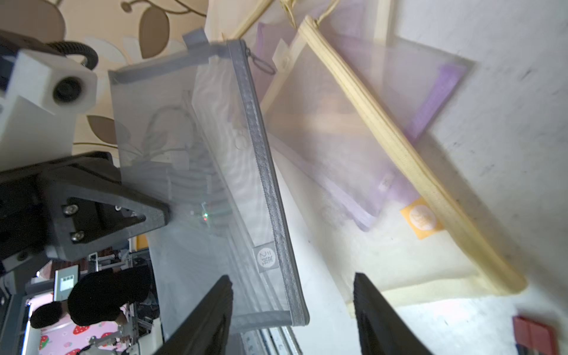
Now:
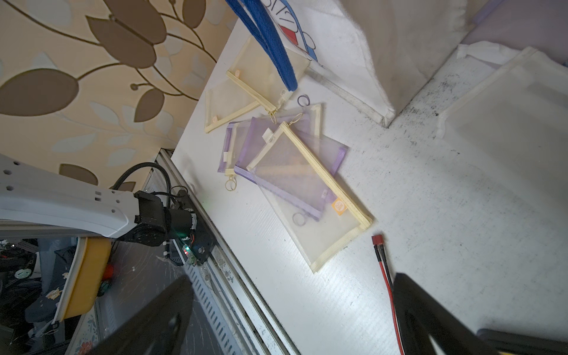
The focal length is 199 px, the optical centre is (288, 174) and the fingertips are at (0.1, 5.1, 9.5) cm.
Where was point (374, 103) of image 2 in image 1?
out of view
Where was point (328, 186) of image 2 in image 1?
[396, 164]
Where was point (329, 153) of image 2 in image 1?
[408, 84]
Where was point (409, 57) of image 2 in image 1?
out of view
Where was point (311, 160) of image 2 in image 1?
[359, 101]
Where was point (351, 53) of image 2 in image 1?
out of view
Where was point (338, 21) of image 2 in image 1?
out of view
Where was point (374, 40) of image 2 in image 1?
out of view
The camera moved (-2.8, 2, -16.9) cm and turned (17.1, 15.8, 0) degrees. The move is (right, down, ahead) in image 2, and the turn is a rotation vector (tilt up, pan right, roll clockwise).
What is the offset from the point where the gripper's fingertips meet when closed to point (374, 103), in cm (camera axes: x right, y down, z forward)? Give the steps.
In image 1: out of view, so can't triangulate
Depth: about 28.2 cm
Right of the camera: about 12.1 cm
Down from the camera: about -9.3 cm
Offset = (right, down, depth) - fingertips = (12.1, -9.3, 28.2) - (0.1, 5.1, 9.5) = (12.0, -14.4, 18.7) cm
Between the fingers? no
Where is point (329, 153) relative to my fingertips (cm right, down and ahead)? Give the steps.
In image 1: (408, 84)
Lens distortion: small
With the camera's turn undone = (408, 84) rotated by (-17.1, -15.8, 0) degrees = (336, 155)
Disparity in x = 336 - 329 = 7 px, too small to triangulate
Depth: about 32.7 cm
Right of the camera: about 6.7 cm
Down from the camera: about -3.1 cm
Offset = (right, down, depth) - fingertips = (6.7, -3.1, 32.7) - (0.1, 5.1, 9.5) = (6.6, -8.2, 23.2) cm
Between the fingers? no
